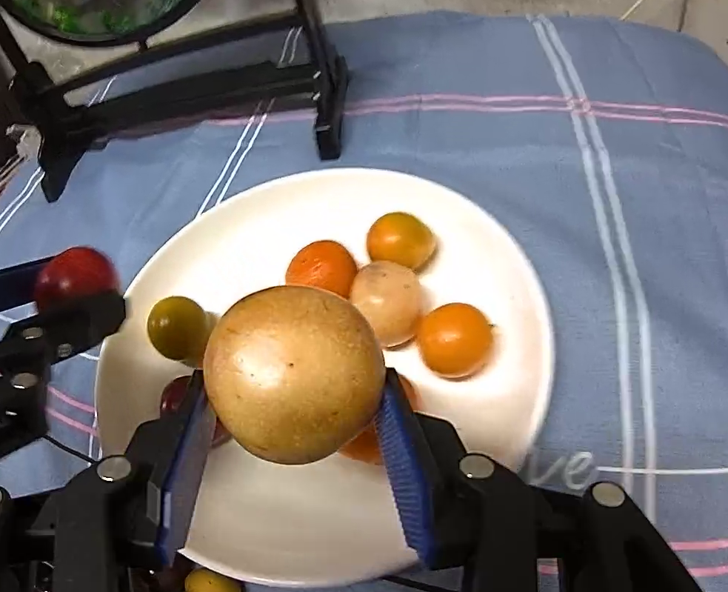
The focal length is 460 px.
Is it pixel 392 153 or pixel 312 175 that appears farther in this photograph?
pixel 392 153

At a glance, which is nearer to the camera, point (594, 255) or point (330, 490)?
point (330, 490)

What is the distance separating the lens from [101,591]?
45 mm

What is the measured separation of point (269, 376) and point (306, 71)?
1.186 ft

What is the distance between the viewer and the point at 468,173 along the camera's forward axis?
31.7cm

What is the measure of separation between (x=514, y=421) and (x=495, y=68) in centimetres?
33.1

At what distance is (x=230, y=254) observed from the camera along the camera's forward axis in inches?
11.92

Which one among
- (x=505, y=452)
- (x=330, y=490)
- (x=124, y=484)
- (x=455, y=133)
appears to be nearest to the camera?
(x=124, y=484)

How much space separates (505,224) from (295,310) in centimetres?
21.3

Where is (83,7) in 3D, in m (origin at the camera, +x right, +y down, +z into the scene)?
(-0.262, -0.280, 0.312)

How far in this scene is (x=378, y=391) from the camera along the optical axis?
4.35 inches

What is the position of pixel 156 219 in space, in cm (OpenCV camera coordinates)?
(-17.5, -6.4, 35.4)

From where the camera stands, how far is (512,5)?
2.708 ft

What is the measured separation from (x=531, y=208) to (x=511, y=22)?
29.1 centimetres

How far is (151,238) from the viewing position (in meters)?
0.341

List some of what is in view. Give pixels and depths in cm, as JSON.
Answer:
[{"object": "round tan-yellow fruit", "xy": [293, 376], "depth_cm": 9.8}]

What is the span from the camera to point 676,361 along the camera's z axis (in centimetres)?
20.7

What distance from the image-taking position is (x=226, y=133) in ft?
1.381
